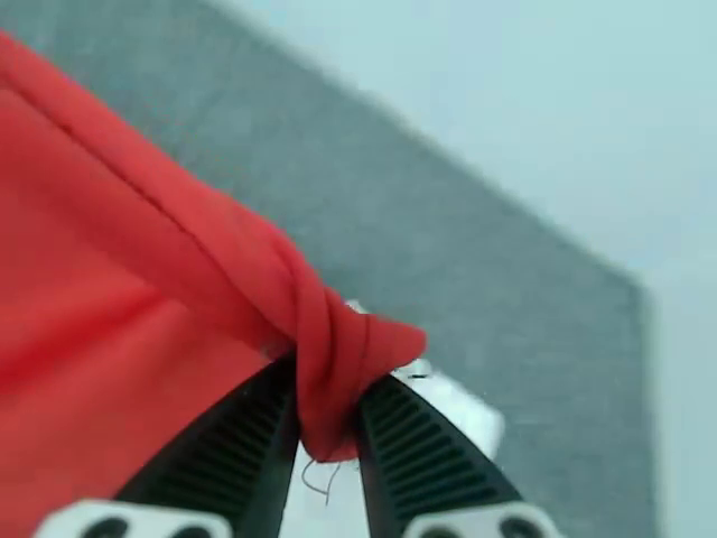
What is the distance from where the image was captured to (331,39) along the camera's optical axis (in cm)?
46.4

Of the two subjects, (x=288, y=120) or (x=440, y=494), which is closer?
(x=440, y=494)

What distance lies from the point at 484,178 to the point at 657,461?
304 mm

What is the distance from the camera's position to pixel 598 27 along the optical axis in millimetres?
399

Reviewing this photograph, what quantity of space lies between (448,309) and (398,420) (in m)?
0.315

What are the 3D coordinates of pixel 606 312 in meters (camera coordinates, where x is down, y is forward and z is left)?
(0.047, 0.501, -0.248)

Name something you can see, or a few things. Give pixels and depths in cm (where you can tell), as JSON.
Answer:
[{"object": "white cloth", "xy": [459, 409], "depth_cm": 38.4}, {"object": "red shirt", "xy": [136, 337]}]

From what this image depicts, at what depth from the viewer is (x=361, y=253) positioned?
1.274 feet

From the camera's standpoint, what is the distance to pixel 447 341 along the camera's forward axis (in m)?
0.400

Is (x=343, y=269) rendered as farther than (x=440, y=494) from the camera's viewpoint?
Yes

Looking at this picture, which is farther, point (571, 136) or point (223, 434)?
point (571, 136)

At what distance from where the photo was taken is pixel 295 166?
389 millimetres

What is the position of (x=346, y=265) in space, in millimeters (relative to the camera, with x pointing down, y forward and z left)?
(1, 379, 5)

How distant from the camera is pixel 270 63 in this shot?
41.3cm

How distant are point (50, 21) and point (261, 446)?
0.364 metres

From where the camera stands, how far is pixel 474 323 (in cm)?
41.9

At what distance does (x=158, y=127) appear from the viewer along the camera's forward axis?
13.70 inches

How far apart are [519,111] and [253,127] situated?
0.847ft
